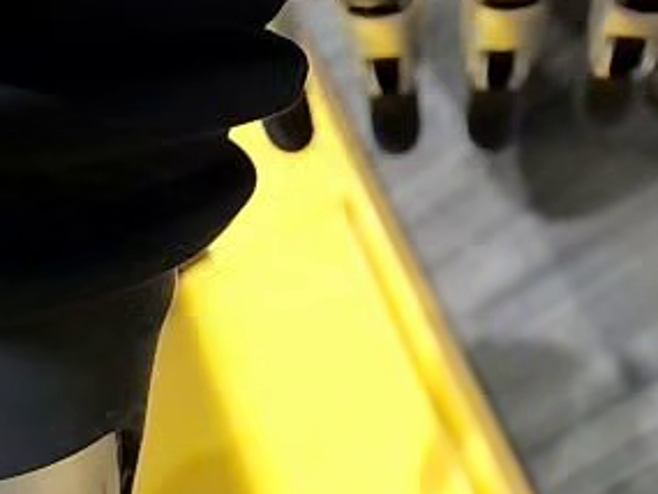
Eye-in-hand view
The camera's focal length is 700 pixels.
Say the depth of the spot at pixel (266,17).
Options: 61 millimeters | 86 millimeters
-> 61 millimeters
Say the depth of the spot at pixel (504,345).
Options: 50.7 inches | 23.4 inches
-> 23.4 inches
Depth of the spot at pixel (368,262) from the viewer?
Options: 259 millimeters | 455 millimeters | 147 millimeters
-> 455 millimeters
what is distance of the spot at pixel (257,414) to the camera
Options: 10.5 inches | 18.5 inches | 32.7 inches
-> 18.5 inches
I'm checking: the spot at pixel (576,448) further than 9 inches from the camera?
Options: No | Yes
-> Yes
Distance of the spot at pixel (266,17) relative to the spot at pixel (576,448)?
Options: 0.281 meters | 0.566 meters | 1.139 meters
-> 0.566 meters
